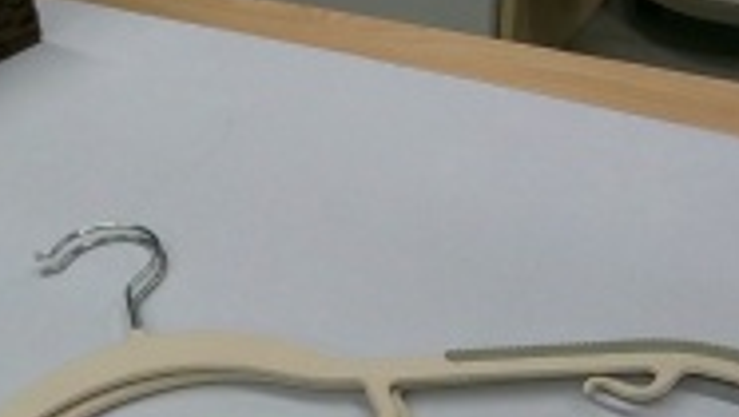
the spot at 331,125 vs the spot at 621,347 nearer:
the spot at 621,347
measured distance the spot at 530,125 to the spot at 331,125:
9.7cm
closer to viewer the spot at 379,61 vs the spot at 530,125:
the spot at 530,125
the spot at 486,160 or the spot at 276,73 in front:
the spot at 486,160
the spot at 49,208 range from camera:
38.9cm
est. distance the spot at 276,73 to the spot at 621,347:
27.0cm
